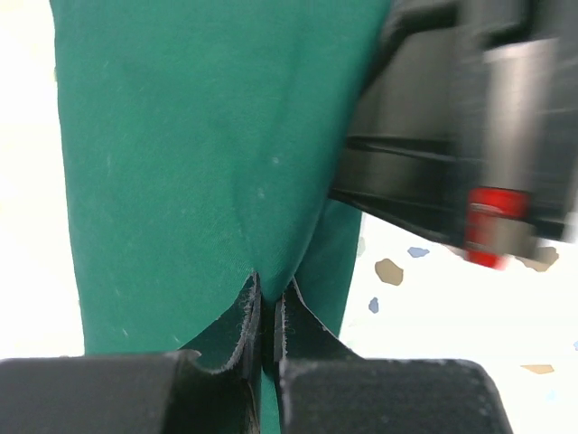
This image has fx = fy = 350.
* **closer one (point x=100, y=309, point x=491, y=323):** point x=491, y=323
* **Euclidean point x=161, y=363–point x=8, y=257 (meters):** 0.337
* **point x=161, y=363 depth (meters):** 0.033
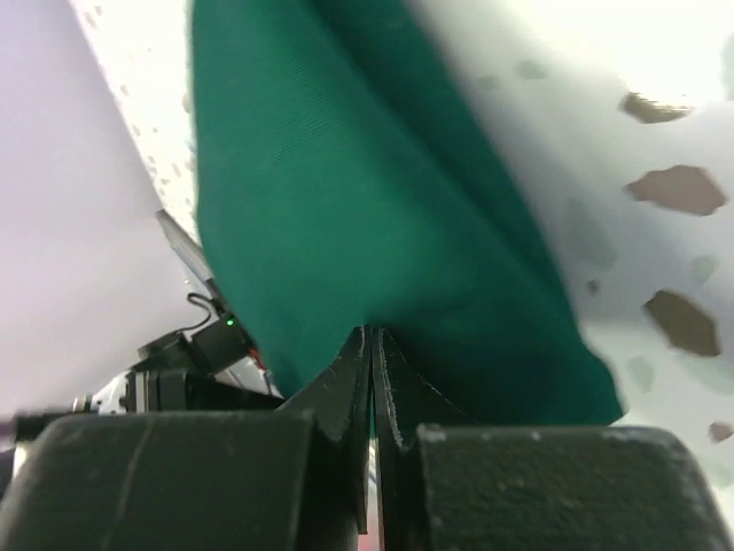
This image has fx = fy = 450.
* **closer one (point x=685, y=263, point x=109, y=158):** point x=685, y=263
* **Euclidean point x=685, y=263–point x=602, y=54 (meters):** 0.055
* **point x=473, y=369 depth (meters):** 0.134
